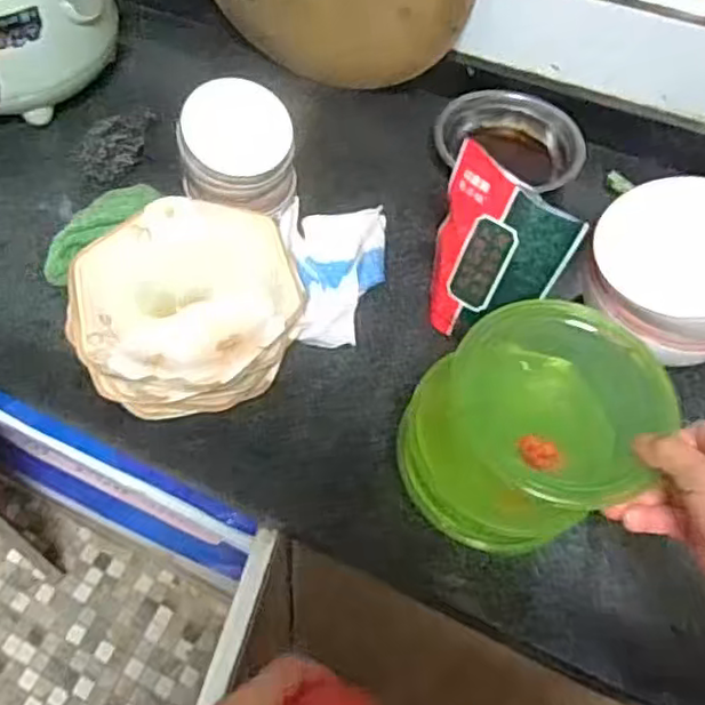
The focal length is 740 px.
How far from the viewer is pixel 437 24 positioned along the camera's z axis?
779mm

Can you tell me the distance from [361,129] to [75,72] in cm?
34.0

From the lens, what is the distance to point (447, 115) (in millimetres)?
810

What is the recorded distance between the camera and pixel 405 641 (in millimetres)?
1315

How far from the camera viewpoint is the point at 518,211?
24.34 inches

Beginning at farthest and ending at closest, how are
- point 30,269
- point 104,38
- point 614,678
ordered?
point 104,38
point 30,269
point 614,678

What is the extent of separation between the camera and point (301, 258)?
71.9cm

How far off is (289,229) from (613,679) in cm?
46.1

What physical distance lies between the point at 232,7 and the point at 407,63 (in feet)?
0.753

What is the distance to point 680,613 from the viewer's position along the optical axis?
2.035ft

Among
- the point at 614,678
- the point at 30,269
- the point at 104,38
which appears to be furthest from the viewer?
the point at 104,38

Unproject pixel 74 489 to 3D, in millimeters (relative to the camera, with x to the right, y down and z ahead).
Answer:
(-508, 241, 1368)

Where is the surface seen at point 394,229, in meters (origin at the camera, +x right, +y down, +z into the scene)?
(0.045, -0.138, 0.794)

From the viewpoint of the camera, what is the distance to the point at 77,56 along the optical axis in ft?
2.545

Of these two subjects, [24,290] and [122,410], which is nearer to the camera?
[122,410]

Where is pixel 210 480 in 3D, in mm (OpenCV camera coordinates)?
(-127, 108, 669)

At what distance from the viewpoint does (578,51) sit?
2.654 feet

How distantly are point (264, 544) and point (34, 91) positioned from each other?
1.765 feet

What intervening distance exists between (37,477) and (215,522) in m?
0.495

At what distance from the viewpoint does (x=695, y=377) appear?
72.0cm

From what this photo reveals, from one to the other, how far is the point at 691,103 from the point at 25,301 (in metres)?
0.739

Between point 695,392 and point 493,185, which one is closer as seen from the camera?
point 493,185

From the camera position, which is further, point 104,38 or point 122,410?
point 104,38
